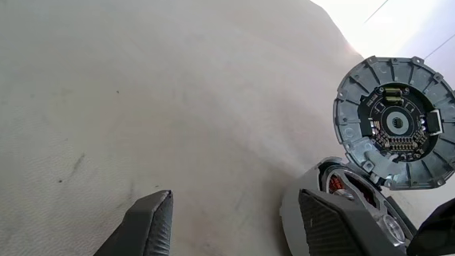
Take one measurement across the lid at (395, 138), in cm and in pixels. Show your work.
Physical span ≈ 7.7 cm
Edge pixels: (395, 58), (395, 189)
Apparent span = 189 - 58 = 131 px
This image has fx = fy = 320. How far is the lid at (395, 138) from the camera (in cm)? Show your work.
Distance from the camera = focal length * physical span / apparent span = 320 * 7.7 / 131 = 18.8 cm
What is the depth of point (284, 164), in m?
0.215
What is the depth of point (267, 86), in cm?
27.7
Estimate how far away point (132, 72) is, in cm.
17.6
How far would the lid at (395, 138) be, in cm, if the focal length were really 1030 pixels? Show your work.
Distance from the camera = focal length * physical span / apparent span = 1030 * 7.7 / 131 = 60.5 cm
